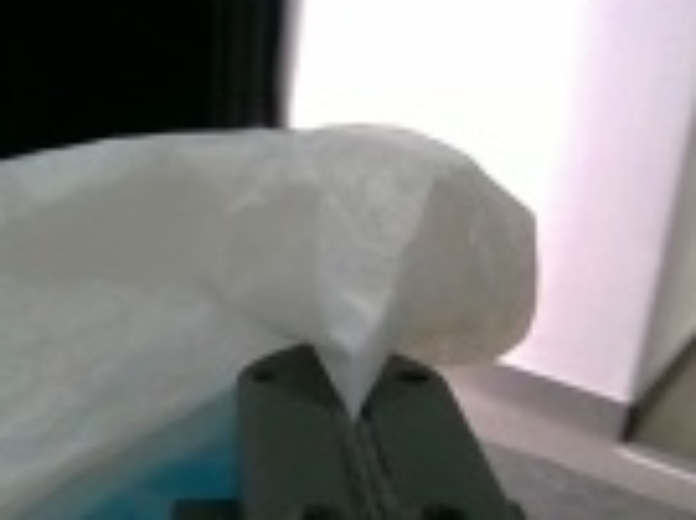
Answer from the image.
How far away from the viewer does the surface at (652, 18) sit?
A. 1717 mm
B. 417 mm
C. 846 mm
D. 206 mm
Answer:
A
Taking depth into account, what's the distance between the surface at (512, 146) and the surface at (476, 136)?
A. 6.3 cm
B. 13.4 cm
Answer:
A
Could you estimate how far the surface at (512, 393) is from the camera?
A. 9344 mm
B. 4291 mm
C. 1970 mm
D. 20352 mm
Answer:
C
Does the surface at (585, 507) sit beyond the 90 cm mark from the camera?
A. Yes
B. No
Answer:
A
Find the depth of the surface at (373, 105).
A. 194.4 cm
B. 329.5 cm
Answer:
A
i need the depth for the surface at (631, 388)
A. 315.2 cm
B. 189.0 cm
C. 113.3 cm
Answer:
B
